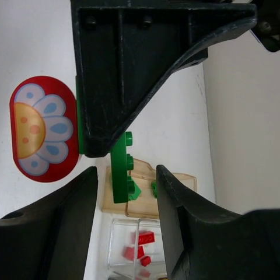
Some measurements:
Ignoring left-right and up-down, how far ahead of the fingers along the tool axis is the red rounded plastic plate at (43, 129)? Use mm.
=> 11 millimetres ahead.
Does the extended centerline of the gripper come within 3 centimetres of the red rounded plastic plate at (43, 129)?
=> No.
